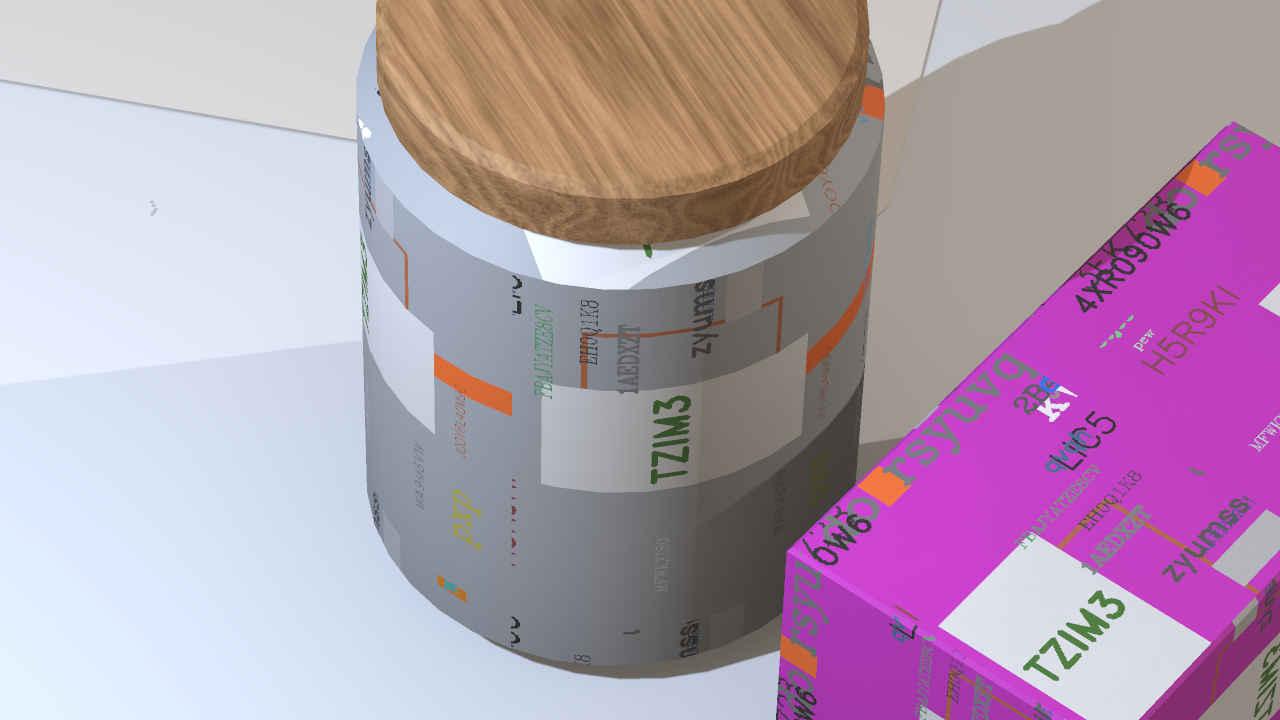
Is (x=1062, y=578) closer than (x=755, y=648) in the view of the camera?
Yes

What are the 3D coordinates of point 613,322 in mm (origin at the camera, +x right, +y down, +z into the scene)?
(-4, -6, 888)

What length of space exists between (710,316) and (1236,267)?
100 millimetres

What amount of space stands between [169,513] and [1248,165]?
0.207m

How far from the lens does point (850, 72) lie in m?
0.888

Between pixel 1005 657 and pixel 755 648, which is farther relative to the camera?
pixel 755 648

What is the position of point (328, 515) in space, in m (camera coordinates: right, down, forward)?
(-0.057, 0.028, 0.986)

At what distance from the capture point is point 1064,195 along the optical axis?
1042 millimetres

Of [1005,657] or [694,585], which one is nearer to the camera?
[1005,657]

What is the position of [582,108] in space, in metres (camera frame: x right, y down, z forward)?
(-0.009, -0.041, 0.881)

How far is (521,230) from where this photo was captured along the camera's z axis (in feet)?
2.897

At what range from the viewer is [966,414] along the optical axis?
0.907 meters

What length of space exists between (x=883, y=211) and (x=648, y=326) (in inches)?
6.24

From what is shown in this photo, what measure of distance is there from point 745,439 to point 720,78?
6.9cm

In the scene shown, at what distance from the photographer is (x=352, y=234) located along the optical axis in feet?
3.385

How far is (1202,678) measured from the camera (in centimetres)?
87.9

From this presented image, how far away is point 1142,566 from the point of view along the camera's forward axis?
2.908ft

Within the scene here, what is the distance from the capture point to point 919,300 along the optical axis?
102.4 cm

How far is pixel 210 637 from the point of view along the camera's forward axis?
967 mm

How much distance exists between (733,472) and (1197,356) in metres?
0.082

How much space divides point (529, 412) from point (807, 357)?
48 mm
